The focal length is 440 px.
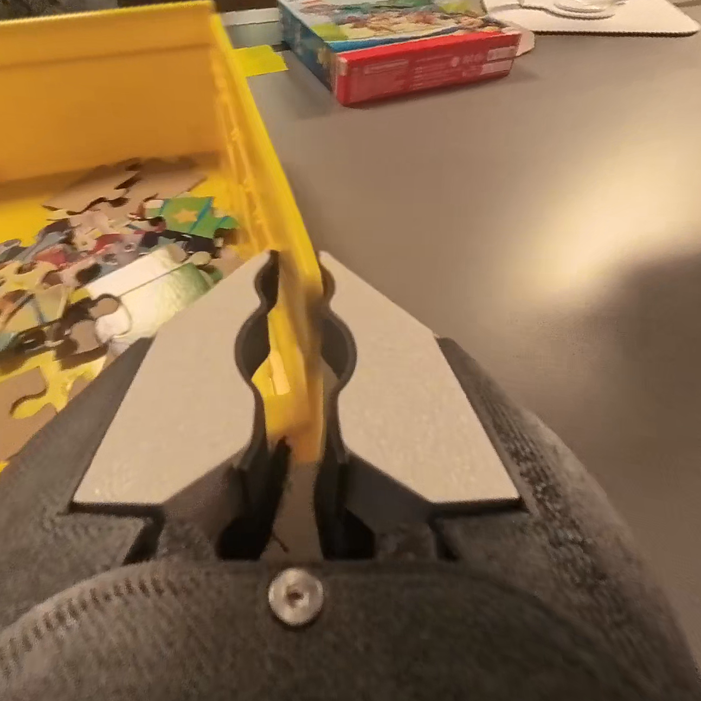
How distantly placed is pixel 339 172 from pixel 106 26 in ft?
0.60

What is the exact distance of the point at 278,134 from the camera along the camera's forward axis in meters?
0.35

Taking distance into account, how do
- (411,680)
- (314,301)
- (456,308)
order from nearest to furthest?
(411,680), (314,301), (456,308)

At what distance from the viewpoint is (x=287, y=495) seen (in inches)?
7.15

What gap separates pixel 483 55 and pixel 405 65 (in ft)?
0.27

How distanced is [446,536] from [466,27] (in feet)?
1.61

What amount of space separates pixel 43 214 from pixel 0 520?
298 mm

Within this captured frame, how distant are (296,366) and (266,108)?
330 mm

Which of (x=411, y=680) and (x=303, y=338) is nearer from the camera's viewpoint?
(x=411, y=680)

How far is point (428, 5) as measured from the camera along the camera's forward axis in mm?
441

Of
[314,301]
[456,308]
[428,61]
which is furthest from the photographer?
[428,61]

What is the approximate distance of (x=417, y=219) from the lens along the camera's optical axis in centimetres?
29.0

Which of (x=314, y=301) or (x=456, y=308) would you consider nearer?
(x=314, y=301)

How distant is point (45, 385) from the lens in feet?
0.65

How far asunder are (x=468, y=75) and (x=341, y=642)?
48.1 cm

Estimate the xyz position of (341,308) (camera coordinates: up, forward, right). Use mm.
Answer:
(11, 105, -3)

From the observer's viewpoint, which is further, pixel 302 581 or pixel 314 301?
pixel 314 301

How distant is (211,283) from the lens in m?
0.24

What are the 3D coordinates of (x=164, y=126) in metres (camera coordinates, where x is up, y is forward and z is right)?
(0.173, 0.303, -0.143)

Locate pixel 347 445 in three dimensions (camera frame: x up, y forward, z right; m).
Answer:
(-0.015, 0.075, -0.001)

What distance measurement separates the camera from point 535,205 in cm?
30.2

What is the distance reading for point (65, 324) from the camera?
0.22 m

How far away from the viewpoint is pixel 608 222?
0.29m
